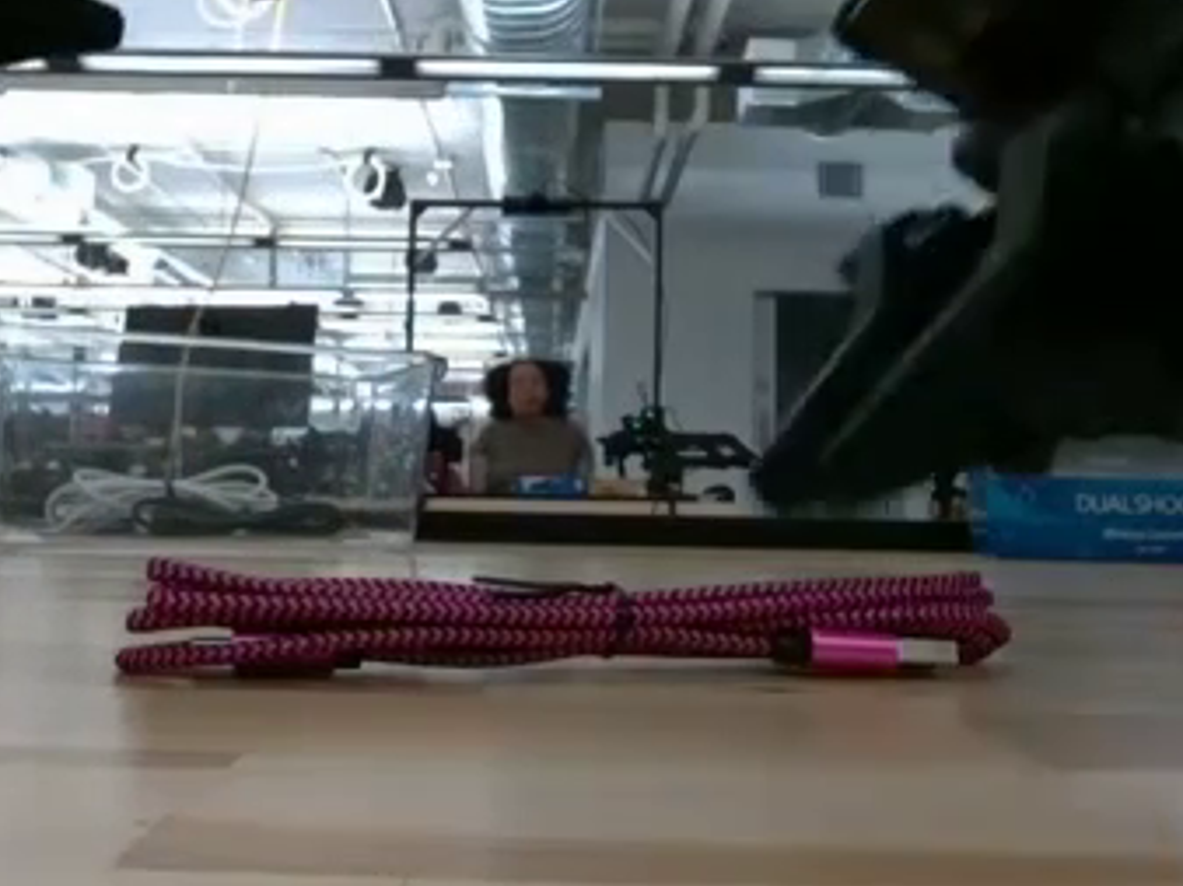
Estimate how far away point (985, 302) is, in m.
0.206
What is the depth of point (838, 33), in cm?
27.5
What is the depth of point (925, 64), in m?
0.269
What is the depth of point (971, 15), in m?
0.244
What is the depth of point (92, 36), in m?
0.335
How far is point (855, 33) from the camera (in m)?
0.273
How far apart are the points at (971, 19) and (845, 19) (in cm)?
3.7
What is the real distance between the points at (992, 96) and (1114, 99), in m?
0.041
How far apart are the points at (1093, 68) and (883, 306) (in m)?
0.074
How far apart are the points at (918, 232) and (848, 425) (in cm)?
10.0
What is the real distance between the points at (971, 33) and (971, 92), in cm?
2.3
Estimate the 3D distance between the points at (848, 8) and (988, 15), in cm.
3.4
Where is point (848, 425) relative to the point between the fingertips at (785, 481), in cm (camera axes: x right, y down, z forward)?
0.5, -1.3, -3.0
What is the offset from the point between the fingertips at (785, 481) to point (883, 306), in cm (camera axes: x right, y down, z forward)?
3.3, -3.9, 4.0
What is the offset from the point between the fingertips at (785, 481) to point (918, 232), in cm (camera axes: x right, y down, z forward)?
4.5, -5.8, 5.0
